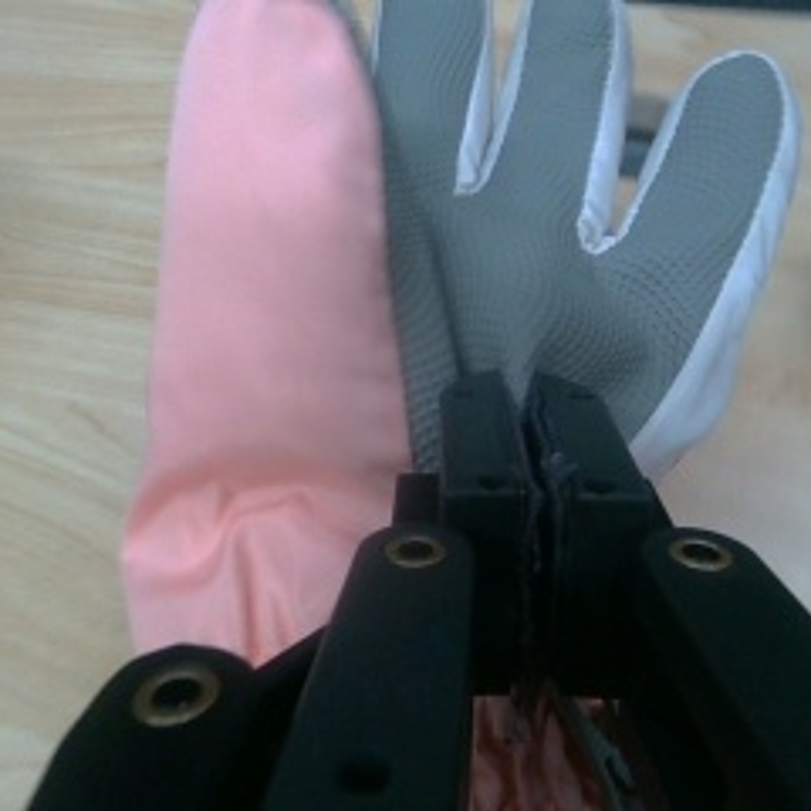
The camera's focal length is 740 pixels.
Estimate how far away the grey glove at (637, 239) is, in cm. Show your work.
Actual size ≈ 6.7 cm
Edges: (393, 239), (778, 239)
Apparent size = 778 − 393 = 385 px
Distance = focal length × actual size / apparent size = 740 × 6.7 / 385 = 12.9 cm
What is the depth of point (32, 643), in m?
0.208
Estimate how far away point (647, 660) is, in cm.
7.3
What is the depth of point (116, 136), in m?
0.317
